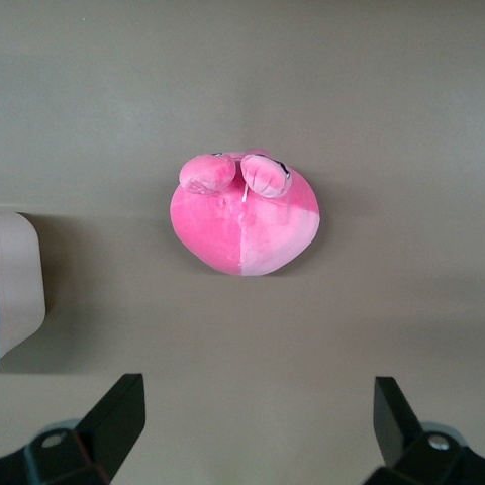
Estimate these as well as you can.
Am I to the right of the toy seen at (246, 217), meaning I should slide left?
Yes.
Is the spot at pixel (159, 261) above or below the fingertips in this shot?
Above.
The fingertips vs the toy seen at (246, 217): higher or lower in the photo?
Lower.
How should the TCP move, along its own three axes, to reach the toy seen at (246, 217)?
Left by 1.4 in / up by 2.2 in / forward by 11.0 in.
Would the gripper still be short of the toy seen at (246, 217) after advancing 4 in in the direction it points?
Yes.
